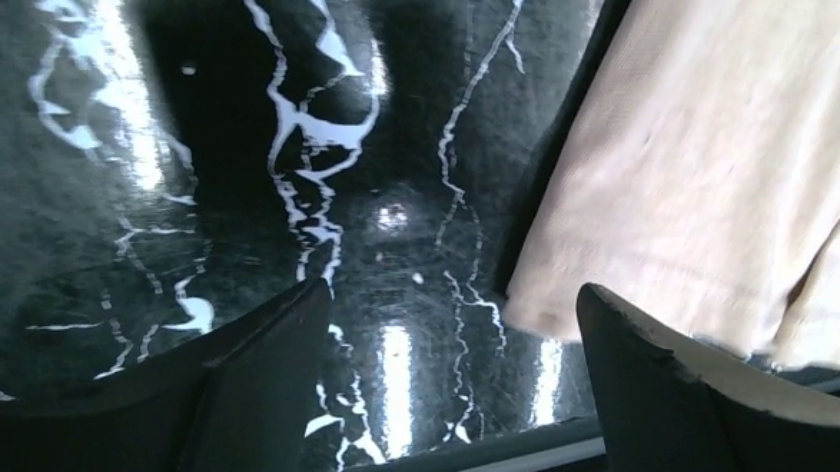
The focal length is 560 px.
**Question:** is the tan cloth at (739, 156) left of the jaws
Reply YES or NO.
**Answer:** NO.

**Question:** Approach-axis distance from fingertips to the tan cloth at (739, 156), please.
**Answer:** About 57 millimeters.

